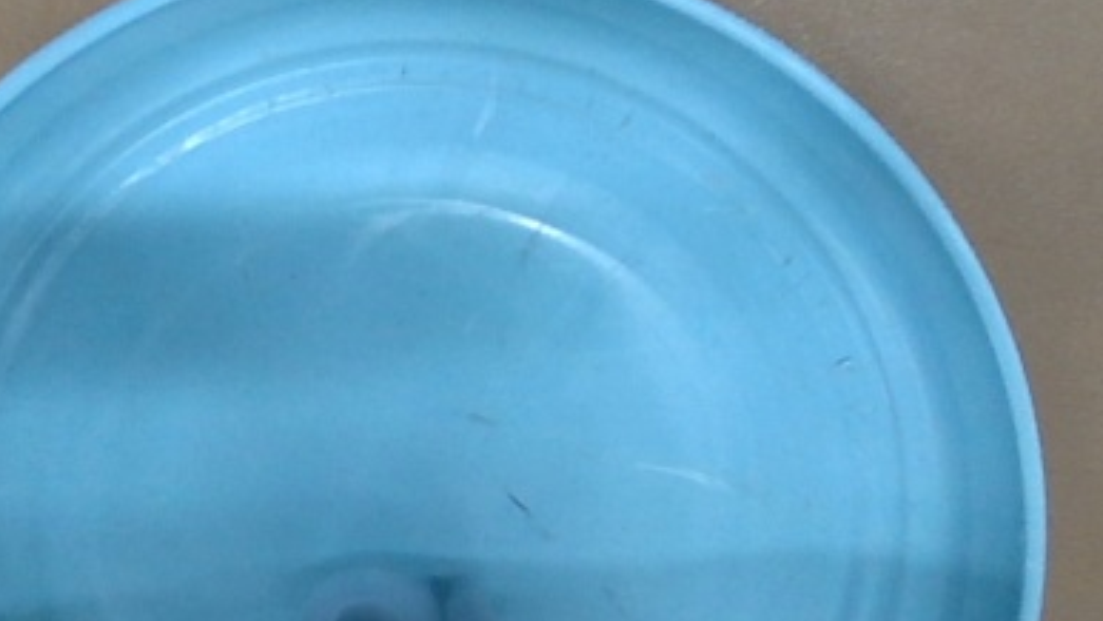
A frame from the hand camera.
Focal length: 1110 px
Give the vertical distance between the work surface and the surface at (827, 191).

0.6 inches.

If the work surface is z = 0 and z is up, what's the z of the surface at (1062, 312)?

0.0 inches.

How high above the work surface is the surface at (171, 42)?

0.7 inches.

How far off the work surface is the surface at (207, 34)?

0.7 inches.

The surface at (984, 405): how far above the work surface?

0.9 inches.

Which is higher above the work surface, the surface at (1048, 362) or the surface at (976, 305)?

The surface at (976, 305).

